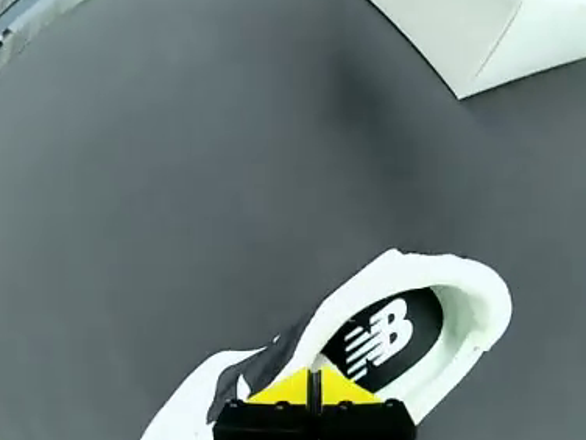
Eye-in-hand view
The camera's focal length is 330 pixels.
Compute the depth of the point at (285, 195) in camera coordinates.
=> The point at (285, 195) has a depth from the camera of 0.263 meters.
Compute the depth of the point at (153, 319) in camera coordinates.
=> The point at (153, 319) has a depth from the camera of 0.246 meters.
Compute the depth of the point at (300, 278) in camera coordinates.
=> The point at (300, 278) has a depth from the camera of 0.246 meters.
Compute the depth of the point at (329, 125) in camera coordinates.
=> The point at (329, 125) has a depth from the camera of 0.277 meters.
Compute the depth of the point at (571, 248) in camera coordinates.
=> The point at (571, 248) has a depth from the camera of 0.234 meters.
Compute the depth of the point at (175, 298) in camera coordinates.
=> The point at (175, 298) has a depth from the camera of 0.249 meters.
